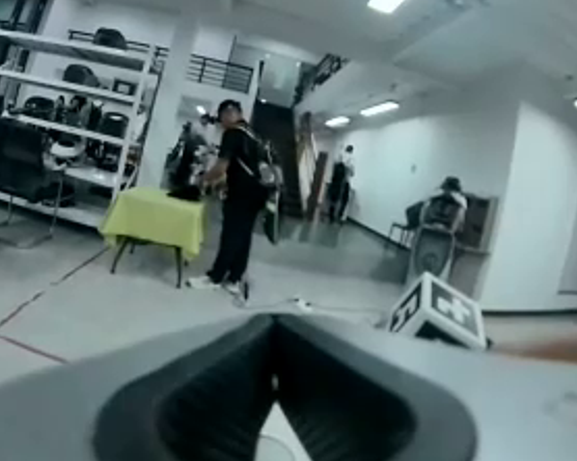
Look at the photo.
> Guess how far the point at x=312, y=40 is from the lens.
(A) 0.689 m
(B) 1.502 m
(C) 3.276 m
C
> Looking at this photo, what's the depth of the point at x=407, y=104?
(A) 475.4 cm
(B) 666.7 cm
A
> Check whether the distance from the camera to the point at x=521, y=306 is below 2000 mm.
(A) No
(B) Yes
A
